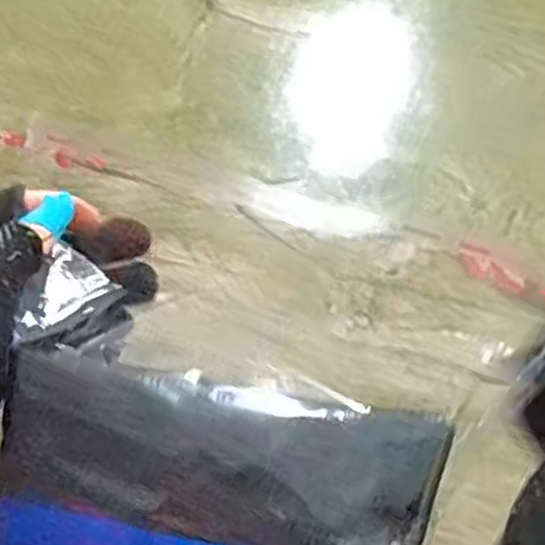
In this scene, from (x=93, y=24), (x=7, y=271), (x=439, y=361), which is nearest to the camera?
(x=7, y=271)

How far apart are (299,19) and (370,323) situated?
22.0 cm

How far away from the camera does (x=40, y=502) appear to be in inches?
13.39

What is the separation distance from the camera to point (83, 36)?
54.1cm

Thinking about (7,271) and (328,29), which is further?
(328,29)

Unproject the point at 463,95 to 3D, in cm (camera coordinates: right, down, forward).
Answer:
(11.9, -11.2, 55.8)

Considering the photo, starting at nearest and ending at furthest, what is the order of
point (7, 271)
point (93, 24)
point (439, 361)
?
point (7, 271), point (439, 361), point (93, 24)

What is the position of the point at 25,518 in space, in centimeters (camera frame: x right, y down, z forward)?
(-11.0, 11.0, 33.9)

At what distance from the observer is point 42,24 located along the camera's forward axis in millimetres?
543

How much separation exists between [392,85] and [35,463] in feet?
1.138

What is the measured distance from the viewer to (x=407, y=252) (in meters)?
0.509

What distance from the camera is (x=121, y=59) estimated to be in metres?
0.536

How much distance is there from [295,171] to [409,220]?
76 millimetres

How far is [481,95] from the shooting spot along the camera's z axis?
55.9 centimetres

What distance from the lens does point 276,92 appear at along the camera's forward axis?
54.4cm

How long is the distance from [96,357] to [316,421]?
0.326 ft

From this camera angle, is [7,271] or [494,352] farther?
[494,352]

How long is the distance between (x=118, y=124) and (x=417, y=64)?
199 millimetres

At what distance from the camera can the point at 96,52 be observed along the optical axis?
53.6 cm

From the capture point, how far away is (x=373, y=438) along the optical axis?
0.347 metres

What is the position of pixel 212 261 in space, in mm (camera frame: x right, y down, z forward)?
(-37, -6, 485)

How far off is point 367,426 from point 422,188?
0.218 m
